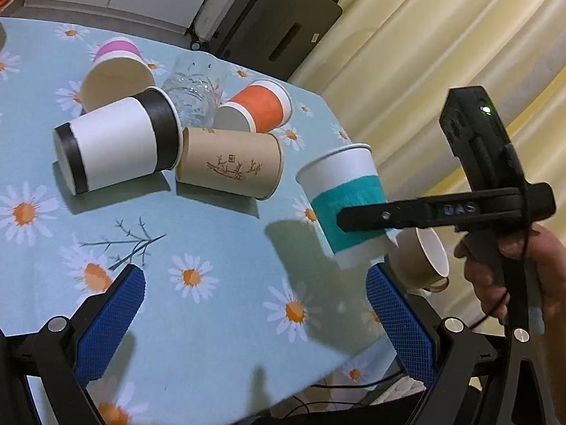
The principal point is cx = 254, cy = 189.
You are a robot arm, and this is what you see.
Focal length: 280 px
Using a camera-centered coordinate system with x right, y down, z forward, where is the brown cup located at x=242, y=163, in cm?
-1.3, -2.3, 24.3

